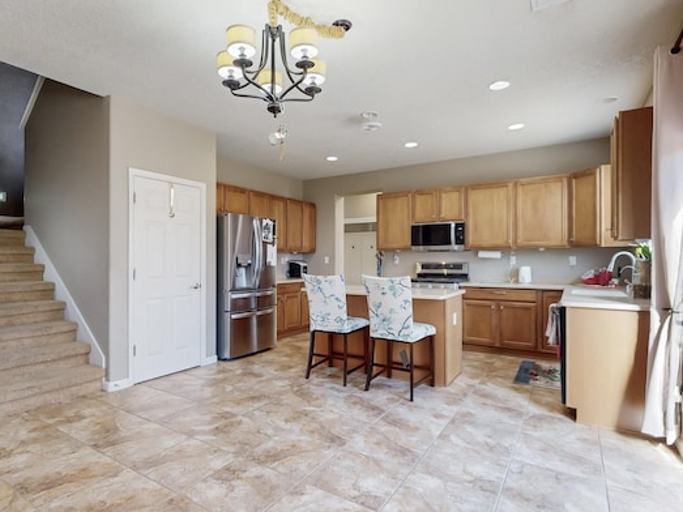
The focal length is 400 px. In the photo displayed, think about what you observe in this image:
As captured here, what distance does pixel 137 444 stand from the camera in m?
2.48

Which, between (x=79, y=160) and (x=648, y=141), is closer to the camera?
(x=648, y=141)

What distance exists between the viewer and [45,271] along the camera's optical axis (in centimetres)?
419

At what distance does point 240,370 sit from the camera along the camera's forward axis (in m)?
4.23

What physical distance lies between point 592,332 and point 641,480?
972mm

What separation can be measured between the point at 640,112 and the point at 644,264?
110 cm

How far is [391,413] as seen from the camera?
10.2 feet

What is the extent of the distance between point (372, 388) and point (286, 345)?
2.10 metres

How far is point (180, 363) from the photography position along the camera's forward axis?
4.14m

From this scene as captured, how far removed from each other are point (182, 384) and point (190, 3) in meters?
3.10

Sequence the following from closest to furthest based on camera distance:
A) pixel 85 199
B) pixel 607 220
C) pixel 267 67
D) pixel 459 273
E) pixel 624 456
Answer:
1. pixel 624 456
2. pixel 267 67
3. pixel 85 199
4. pixel 607 220
5. pixel 459 273

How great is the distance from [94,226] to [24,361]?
1.29 meters

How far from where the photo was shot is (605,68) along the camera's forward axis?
322 centimetres

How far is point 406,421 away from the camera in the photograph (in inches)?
117

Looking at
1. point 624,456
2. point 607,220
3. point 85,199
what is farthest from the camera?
point 607,220

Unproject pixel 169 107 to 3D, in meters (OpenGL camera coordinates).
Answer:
(-1.67, 1.43, -3.78)

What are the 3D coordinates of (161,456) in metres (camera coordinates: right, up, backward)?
(-1.09, -1.21, -2.35)

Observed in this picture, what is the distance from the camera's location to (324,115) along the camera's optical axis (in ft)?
13.3

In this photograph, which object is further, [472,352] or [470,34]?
[472,352]

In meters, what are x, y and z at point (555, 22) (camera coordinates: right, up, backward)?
(1.30, 1.42, -2.58)

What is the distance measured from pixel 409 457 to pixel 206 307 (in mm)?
2879

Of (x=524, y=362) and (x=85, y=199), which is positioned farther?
(x=524, y=362)

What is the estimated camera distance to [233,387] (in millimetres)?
3660
